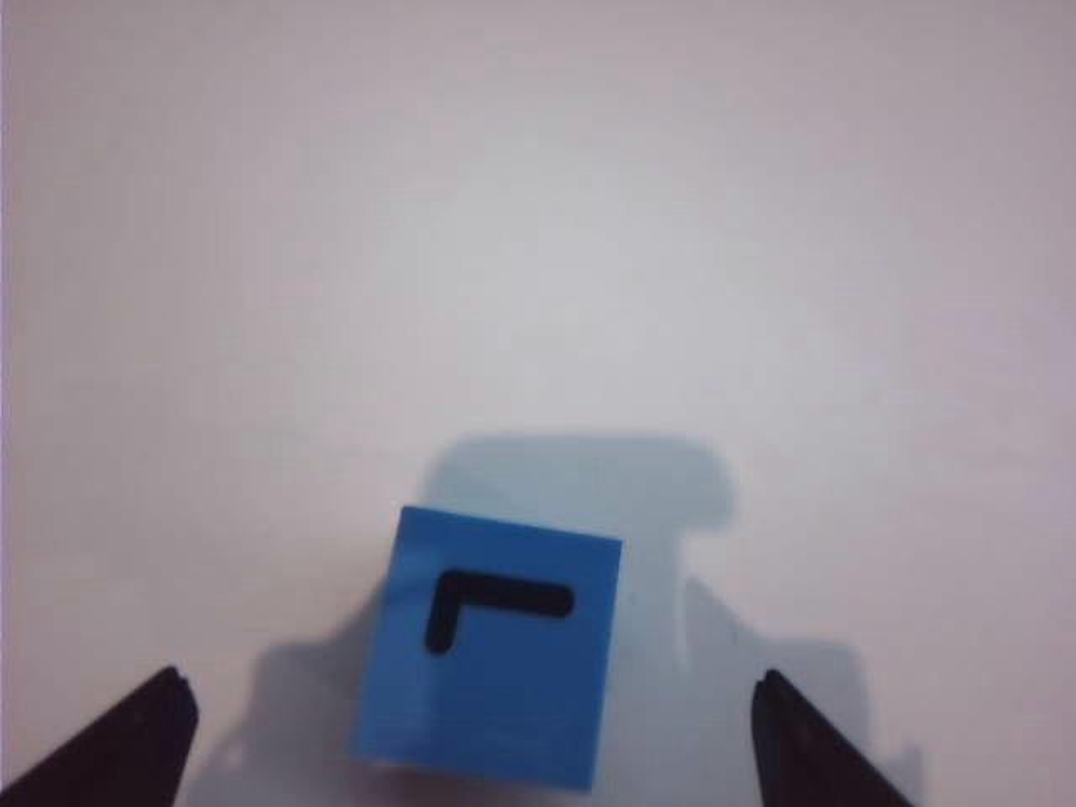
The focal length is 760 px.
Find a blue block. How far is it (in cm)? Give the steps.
Location: (483, 685)
Endpoints: (375, 630), (606, 667)
Apparent size = sqrt((606 - 375)^2 + (667 - 630)^2) = 234 px
Real size ≈ 4.9 cm
Depth = focal length * real size / apparent size = 760 * 4.9 / 234 = 15.9 cm
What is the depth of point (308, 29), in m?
0.258
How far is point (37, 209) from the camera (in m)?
0.238
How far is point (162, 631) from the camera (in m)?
0.207
